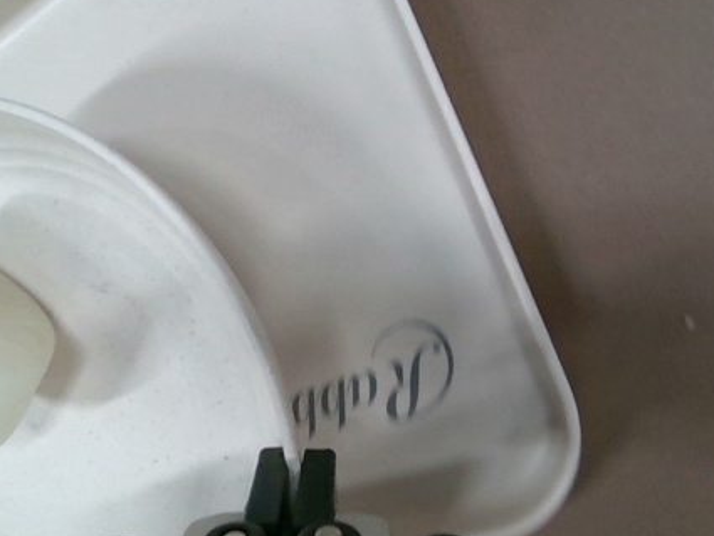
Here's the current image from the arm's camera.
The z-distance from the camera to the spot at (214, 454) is 18cm.
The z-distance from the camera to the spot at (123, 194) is 17cm.
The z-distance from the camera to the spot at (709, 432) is 17cm.
